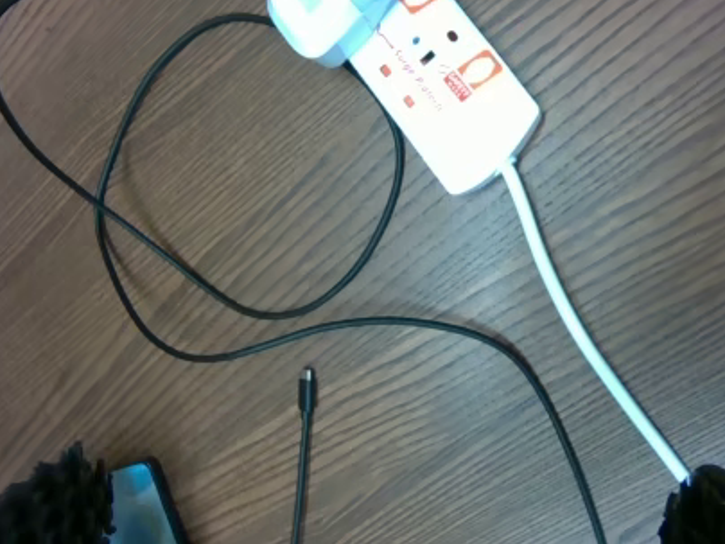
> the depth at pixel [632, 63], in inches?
About 11.8 in.
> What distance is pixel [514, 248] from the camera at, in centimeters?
About 33.1 cm.
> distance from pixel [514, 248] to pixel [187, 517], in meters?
About 0.306 m.
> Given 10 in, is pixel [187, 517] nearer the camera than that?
No.
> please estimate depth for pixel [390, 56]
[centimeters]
About 32.0 cm.
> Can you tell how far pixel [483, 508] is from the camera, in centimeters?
About 35.1 cm.
